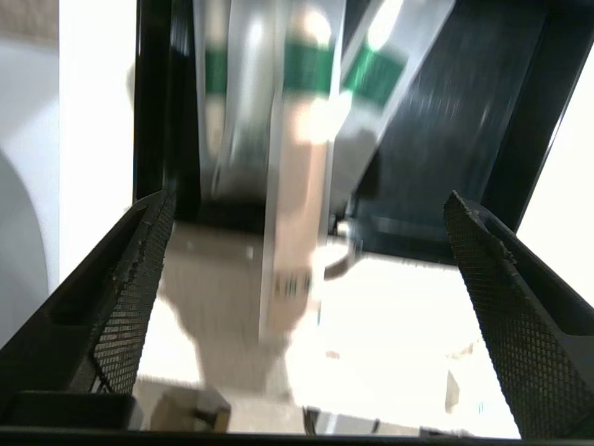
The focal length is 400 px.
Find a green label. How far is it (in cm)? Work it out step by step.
Location: (373, 76)
Endpoints: (362, 98), (383, 54)
Size in the image = √((383 - 362)² + (98 - 54)²) = 49 px
Real size ≈ 2.4 cm
Distance from the camera = focal length · real size / size in the image = 400 · 2.4 / 49 = 19.6 cm
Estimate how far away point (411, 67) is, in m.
0.211
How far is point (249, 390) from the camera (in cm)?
30.2
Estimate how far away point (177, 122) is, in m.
0.236
